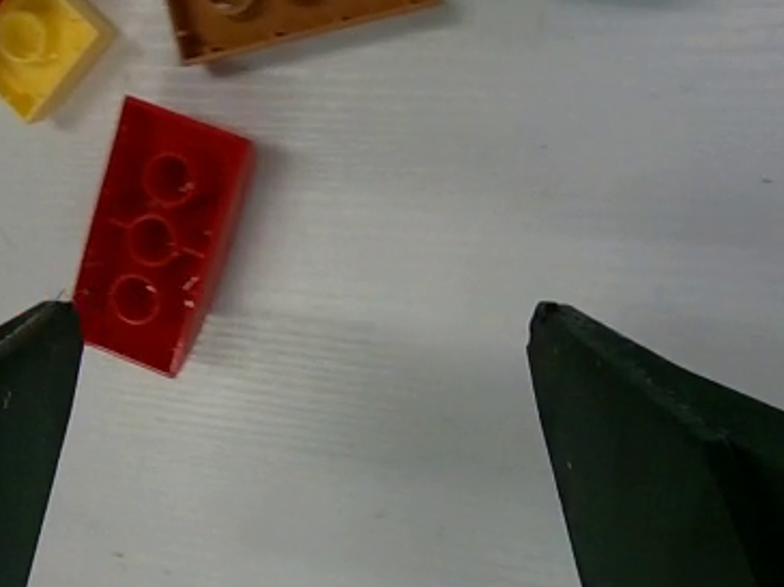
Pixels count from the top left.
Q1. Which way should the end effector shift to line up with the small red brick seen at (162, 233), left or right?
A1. Left.

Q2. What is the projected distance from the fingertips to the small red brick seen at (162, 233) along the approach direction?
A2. ~48mm.

